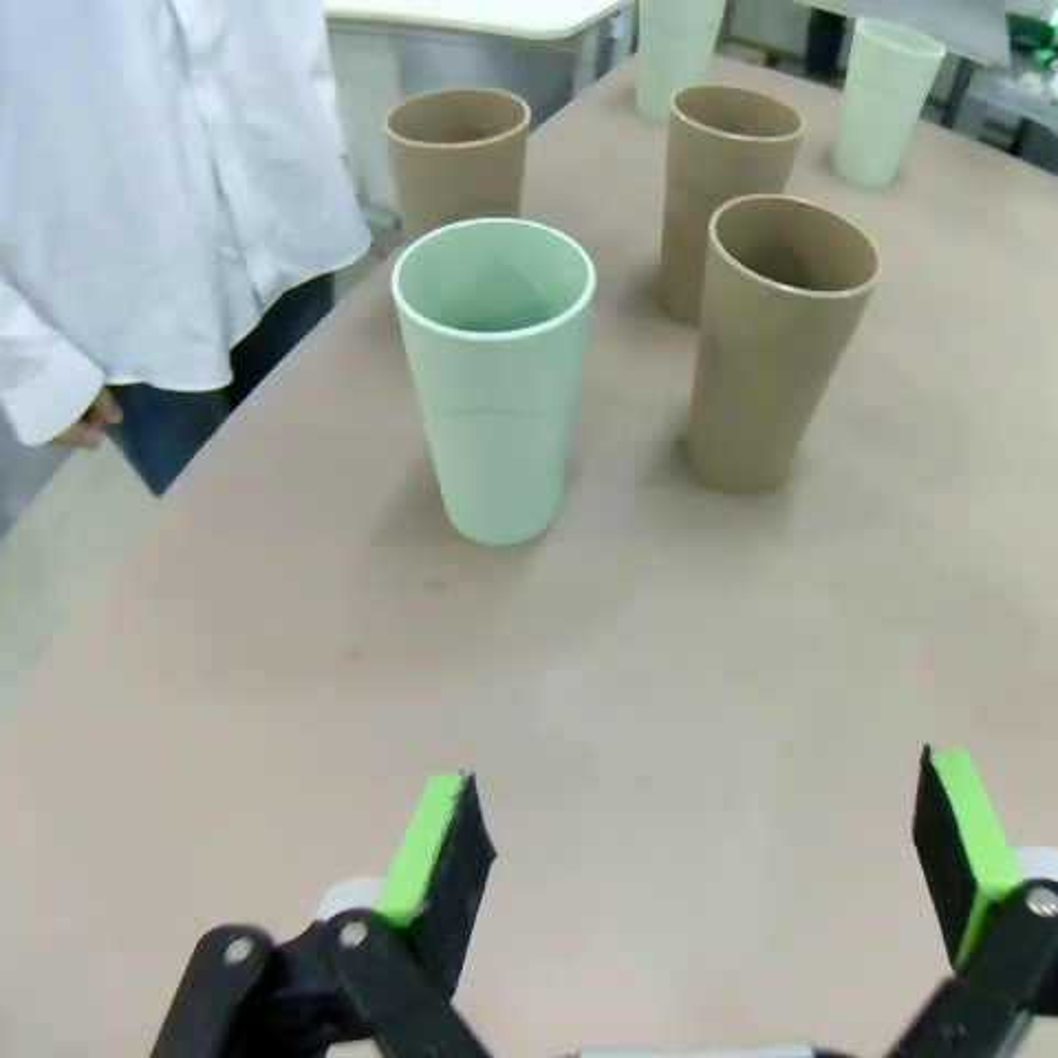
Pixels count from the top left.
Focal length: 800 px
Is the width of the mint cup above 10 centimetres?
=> no
